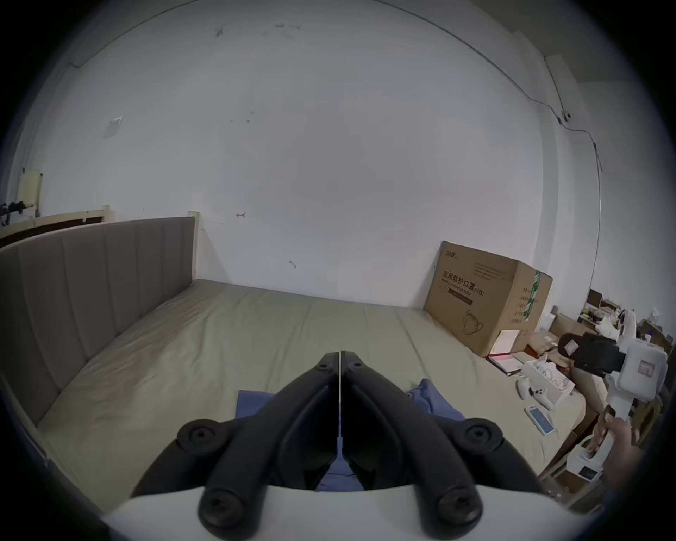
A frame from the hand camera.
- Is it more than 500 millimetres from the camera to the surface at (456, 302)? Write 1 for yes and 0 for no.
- 1
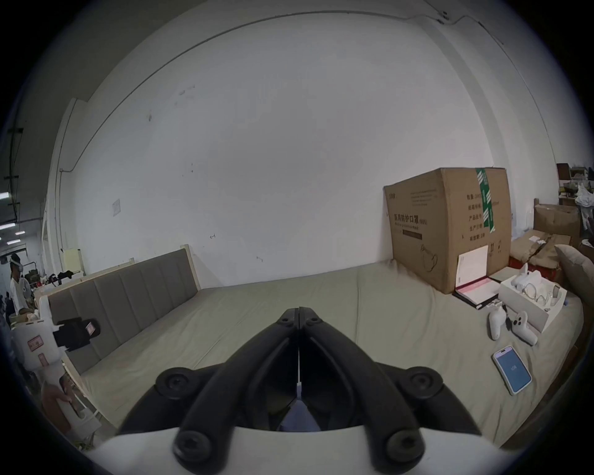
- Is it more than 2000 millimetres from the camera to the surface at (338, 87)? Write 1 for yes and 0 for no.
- 0
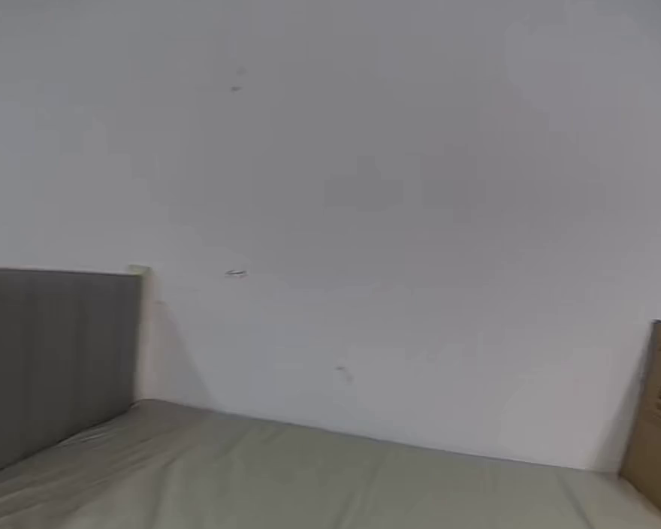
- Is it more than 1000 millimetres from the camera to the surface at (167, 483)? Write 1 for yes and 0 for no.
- 0
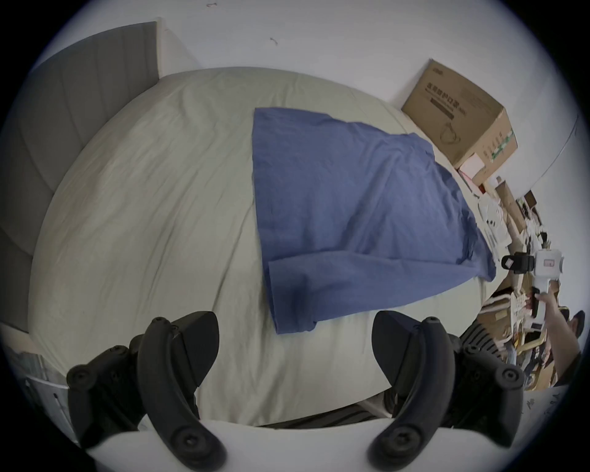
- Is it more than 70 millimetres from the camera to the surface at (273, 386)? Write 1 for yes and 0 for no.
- 1
